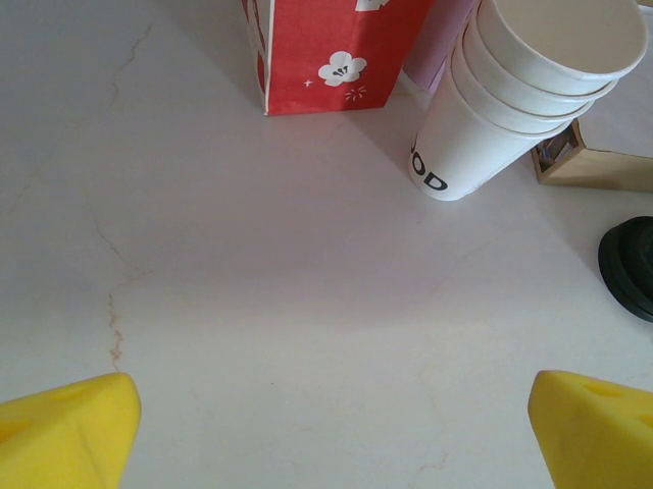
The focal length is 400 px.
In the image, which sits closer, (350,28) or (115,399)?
(115,399)

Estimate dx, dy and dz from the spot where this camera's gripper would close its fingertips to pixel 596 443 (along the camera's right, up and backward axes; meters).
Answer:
(0.048, -0.002, 0.021)

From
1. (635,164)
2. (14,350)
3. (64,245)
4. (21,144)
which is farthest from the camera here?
(635,164)

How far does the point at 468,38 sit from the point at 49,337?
309mm

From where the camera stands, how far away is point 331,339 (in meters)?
0.280

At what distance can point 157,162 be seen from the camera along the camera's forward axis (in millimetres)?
309

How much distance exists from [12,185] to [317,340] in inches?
9.62

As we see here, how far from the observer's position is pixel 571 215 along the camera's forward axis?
352 millimetres

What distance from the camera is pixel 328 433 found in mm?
259

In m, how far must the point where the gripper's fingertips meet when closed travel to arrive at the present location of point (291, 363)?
0.185

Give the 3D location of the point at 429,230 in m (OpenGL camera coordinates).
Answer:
(0.082, 0.011, -0.324)

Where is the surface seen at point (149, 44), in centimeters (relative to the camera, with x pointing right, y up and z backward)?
(-15.5, 17.5, -34.8)

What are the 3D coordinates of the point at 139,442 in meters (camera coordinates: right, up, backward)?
(-0.113, -0.120, -0.240)

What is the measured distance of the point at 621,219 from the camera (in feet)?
1.179

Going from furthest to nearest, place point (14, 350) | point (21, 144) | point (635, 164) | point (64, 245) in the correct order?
point (635, 164)
point (21, 144)
point (64, 245)
point (14, 350)

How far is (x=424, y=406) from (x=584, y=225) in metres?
0.218

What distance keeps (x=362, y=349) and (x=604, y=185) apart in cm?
27.4

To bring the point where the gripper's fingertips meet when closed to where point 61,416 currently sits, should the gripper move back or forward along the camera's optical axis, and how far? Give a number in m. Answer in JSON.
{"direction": "back", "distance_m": 0.022}

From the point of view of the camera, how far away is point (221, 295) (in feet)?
0.917

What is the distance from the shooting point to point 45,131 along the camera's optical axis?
303 mm

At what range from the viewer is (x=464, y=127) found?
0.247 meters

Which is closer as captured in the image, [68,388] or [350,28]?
[68,388]

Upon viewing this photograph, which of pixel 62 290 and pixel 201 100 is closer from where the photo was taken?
pixel 62 290

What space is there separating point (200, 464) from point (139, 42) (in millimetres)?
339

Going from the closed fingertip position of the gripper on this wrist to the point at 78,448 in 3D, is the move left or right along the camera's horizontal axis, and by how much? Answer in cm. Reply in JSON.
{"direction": "left", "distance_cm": 4.8}

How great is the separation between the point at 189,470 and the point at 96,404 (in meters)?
0.194

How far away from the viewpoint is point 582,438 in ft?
0.251
